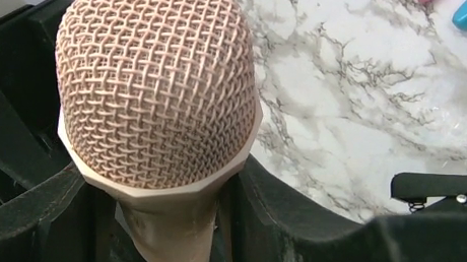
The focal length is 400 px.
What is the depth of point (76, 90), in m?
0.083
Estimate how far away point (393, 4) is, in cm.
47.9
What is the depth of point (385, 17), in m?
0.480
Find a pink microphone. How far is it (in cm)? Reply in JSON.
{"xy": [160, 118], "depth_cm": 8.0}
